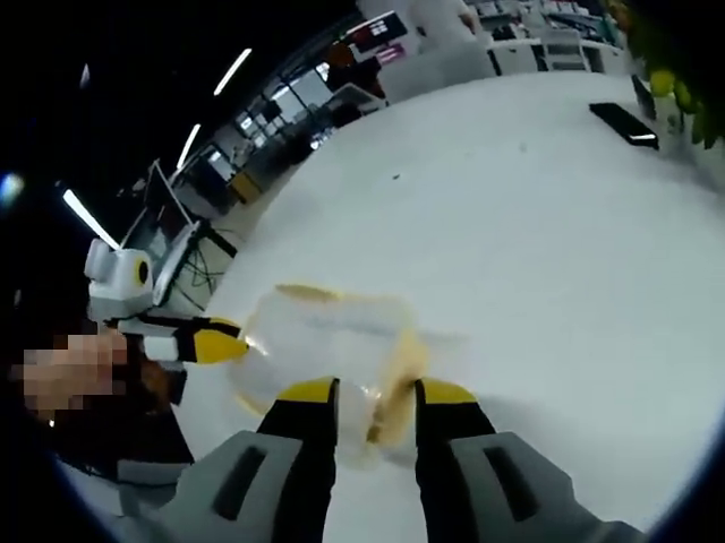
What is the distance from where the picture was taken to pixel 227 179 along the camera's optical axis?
423.7 centimetres

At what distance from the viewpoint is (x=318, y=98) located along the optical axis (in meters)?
3.786

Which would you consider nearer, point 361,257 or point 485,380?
point 485,380

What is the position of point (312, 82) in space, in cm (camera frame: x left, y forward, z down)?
(120.9, 352.6, -384.8)

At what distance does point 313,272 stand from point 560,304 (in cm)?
30.3

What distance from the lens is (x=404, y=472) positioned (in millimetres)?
133

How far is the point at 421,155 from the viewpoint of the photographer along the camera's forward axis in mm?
384

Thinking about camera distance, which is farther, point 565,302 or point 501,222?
point 501,222

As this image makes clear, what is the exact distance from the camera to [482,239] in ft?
0.724

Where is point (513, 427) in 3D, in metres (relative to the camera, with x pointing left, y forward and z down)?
(-0.095, 0.117, 0.103)

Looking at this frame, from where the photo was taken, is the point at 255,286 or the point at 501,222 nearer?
the point at 501,222

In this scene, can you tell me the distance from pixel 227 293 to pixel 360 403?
46.2 cm

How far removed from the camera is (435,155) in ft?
1.185

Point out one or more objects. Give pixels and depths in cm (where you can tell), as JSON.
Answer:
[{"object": "yellow latch", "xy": [397, 380]}, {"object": "container", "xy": [323, 333], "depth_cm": 25.1}]

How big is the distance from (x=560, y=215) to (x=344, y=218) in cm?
30.8

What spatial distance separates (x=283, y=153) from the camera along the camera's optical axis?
4.291m

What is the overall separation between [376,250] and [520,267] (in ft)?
0.551

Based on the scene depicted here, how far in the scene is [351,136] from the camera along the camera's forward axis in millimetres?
717
